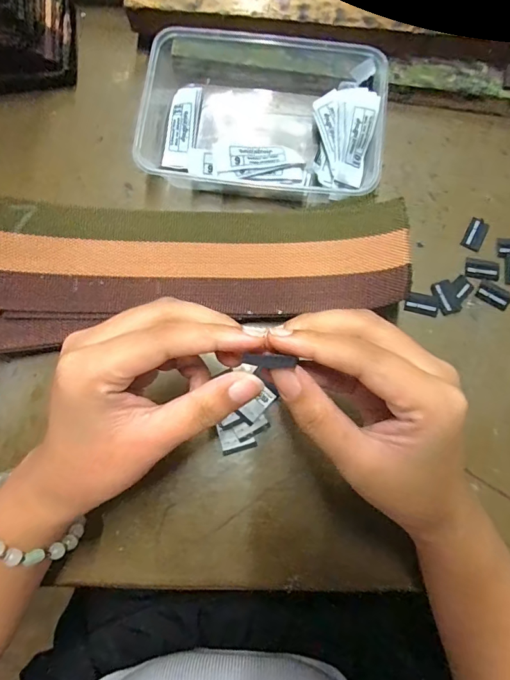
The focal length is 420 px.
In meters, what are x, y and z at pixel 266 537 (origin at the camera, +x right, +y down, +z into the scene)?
(0.008, 0.131, 0.280)

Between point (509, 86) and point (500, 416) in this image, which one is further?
point (509, 86)

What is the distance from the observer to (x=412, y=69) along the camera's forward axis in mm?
324

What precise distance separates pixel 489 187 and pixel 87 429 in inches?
13.00

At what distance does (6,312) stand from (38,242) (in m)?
0.052

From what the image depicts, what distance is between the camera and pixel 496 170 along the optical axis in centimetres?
32.9

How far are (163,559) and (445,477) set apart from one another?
188mm

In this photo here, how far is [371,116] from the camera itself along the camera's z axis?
0.297 metres

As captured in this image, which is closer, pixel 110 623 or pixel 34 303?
pixel 34 303

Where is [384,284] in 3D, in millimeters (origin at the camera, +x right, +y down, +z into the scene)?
(82, -35, 268)

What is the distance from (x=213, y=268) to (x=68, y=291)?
0.101 m

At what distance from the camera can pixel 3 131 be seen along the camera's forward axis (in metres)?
0.331

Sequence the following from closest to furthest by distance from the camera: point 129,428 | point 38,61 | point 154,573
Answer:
point 129,428 < point 154,573 < point 38,61

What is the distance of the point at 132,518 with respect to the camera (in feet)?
0.922

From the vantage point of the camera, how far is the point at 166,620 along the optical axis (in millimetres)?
363

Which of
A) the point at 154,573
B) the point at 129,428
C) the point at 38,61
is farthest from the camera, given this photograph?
the point at 38,61

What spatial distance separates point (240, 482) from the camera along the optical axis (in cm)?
28.5

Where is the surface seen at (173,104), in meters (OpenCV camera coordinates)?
(-0.064, -0.185, 0.331)

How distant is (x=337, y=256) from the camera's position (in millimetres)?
288

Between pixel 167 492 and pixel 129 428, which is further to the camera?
pixel 167 492

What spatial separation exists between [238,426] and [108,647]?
0.250 m

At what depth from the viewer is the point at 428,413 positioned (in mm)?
173

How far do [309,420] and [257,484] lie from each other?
120 millimetres
